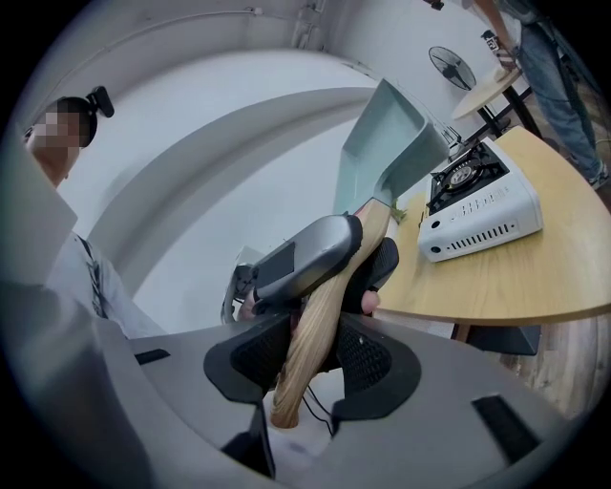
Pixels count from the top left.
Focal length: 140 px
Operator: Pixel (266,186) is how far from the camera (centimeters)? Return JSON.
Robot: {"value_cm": 47.4}
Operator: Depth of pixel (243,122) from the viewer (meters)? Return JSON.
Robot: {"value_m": 0.402}
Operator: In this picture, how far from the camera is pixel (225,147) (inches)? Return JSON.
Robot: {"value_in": 16.9}
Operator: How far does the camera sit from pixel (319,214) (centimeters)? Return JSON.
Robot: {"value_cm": 50.0}
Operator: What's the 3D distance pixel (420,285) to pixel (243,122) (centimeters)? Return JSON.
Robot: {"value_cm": 73.9}
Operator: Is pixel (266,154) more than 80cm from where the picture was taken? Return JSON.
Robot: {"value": false}
